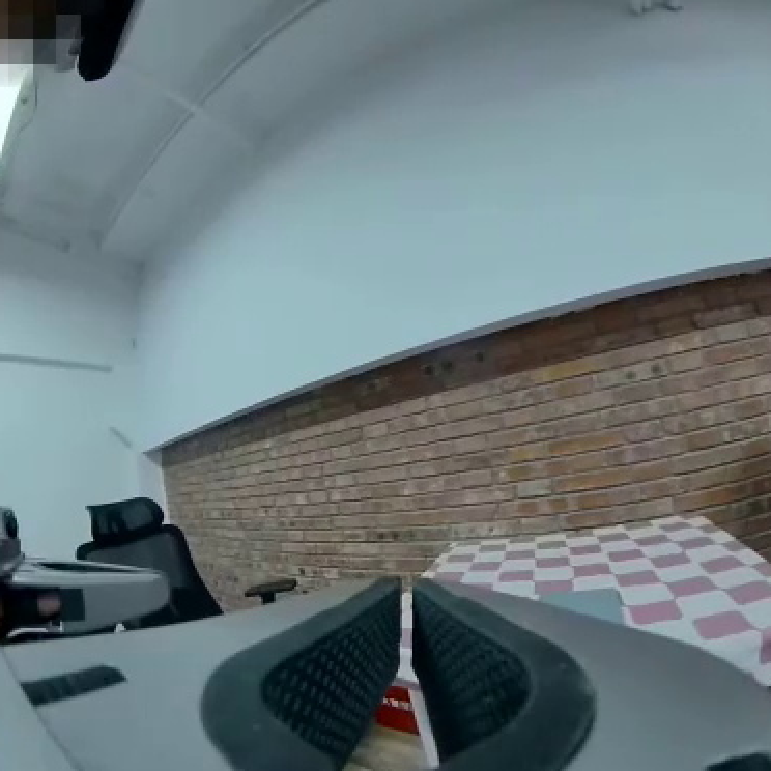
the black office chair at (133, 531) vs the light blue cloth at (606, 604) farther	The black office chair
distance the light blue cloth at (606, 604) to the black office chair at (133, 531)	158.4 cm
